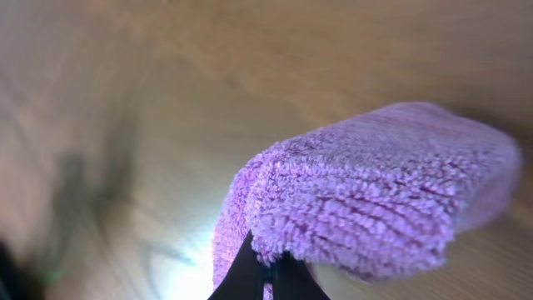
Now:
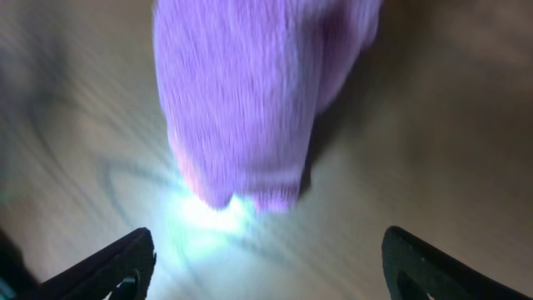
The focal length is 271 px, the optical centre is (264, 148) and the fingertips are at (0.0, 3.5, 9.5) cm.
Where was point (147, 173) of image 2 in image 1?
[179, 256]
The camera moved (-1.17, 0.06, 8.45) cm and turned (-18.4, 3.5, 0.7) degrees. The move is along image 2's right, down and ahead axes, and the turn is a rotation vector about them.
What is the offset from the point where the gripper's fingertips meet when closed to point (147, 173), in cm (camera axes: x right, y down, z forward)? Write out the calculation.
Match in image 1: (179, 256)
Lens distortion: small
Corrected for the turn = (179, 256) rotated by (18.4, -3.5, -0.7) degrees = (168, 166)
Shift in x = 168 − 147 = 21 px
Pixels from centre = 168 − 264 = -96 px
Depth = (focal length × move right − pixels from centre × move ahead) ÷ shift = (271 × (-1.17) − (-96) × 8.45) ÷ 21 = (-317.07 − (-811.2)) ÷ 21 = 494.13 ÷ 21 = 23.5 cm
Right of the camera = (x − centre x) × depth ÷ focal length = (147 − 264) × 23.5 ÷ 271 = -10.1 cm
Down from the camera = (y − centre y) × depth ÷ focal length = (173 − 148) × 23.5 ÷ 271 = 2.2 cm
Offset = (right, down, depth) − fingertips = (-10.1, 2.2, 23.5) − (0.0, 3.5, 9.5) = (-10.1, -1.3, 14.0) cm
Would closing now pinch that exact spot? no
